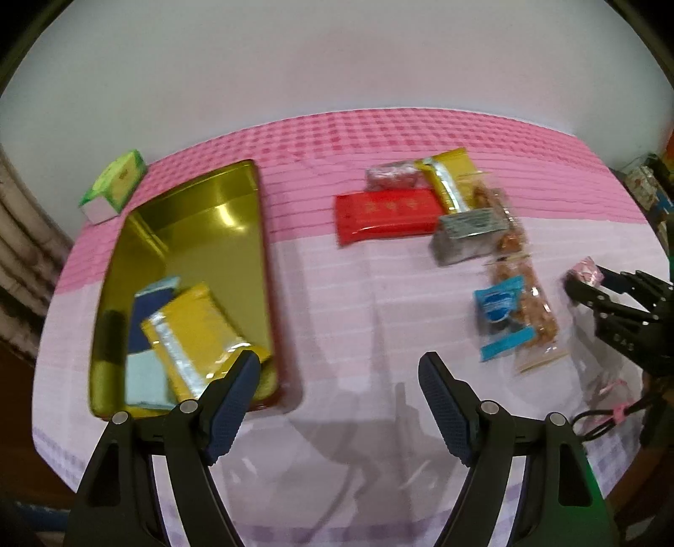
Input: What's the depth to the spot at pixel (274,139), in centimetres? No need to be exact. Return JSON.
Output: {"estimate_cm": 35}
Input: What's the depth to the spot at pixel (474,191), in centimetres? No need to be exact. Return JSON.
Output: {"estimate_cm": 21}
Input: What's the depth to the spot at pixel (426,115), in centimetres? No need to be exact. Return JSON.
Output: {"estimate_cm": 35}
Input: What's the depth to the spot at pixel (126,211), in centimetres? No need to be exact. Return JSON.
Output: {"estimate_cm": 31}
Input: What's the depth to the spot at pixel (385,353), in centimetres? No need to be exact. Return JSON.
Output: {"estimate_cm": 17}
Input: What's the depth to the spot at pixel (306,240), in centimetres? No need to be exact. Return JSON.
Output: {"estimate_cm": 23}
